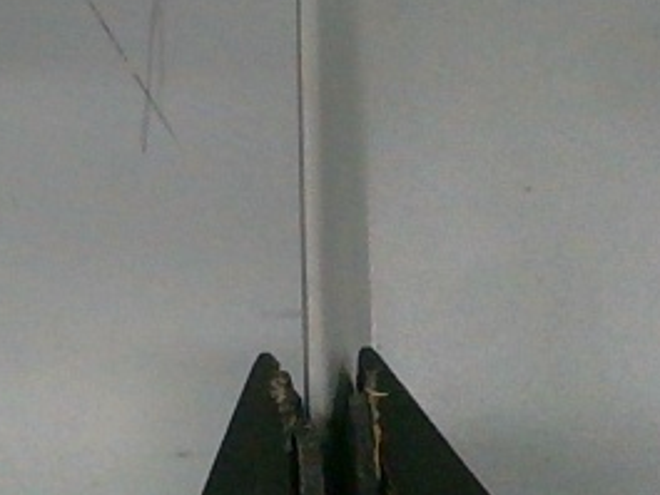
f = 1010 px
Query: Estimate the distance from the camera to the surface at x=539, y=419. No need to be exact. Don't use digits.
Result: Five inches
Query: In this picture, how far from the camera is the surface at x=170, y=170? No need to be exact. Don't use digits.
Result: Forty inches
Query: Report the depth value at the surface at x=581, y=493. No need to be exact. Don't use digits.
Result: Five inches
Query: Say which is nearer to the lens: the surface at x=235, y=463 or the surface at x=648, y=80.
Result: The surface at x=235, y=463
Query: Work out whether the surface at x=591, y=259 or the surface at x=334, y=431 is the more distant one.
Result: The surface at x=591, y=259
